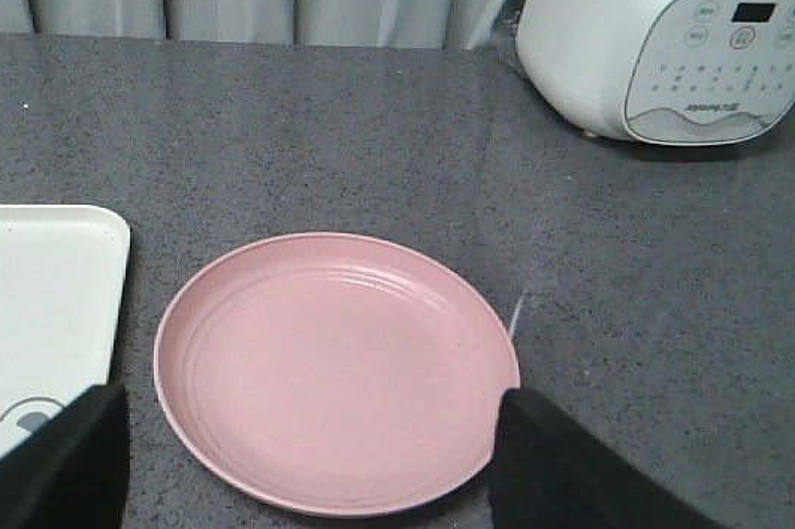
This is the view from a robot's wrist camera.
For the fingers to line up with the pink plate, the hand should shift 0.013 meters right.
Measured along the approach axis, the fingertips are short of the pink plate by 0.269 meters.
